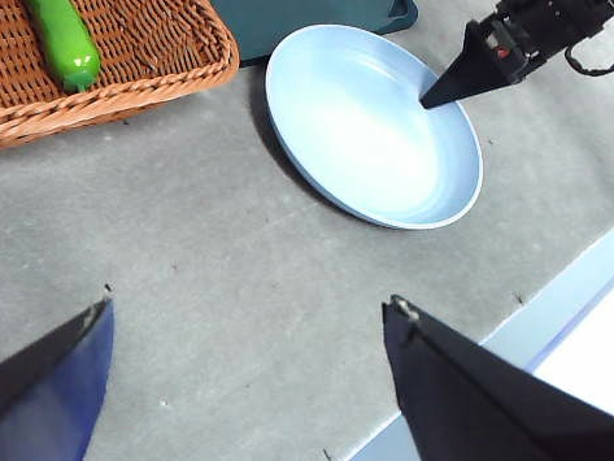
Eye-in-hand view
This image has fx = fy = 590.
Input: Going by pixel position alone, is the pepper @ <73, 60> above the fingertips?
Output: Yes
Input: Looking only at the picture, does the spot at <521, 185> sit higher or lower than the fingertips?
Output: Higher
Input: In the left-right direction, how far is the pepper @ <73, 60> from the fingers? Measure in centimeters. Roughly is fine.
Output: Left by 11cm
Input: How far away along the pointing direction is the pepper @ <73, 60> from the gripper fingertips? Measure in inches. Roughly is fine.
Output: Approximately 10in
